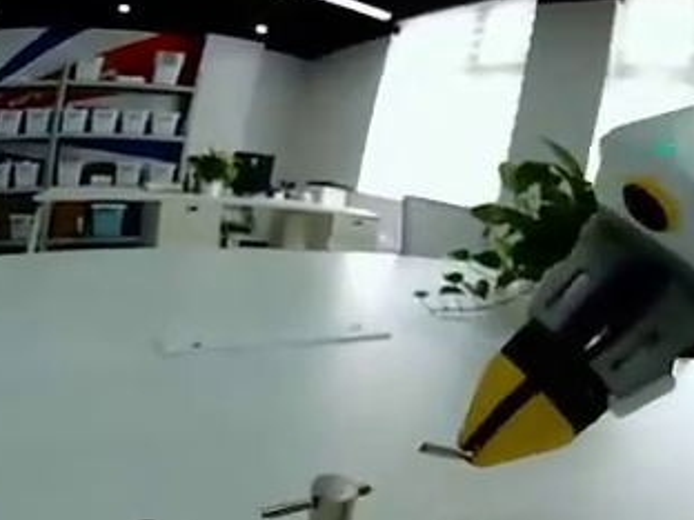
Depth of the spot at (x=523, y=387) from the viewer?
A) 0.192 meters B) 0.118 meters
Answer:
A)
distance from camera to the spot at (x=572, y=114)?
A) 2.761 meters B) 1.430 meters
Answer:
A)
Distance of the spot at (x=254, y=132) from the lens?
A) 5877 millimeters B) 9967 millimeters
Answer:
A)
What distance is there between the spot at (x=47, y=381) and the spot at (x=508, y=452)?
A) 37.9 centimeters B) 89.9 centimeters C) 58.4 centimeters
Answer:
A)
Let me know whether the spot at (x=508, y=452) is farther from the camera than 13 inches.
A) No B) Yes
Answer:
A)
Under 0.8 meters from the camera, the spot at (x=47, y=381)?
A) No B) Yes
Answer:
B)
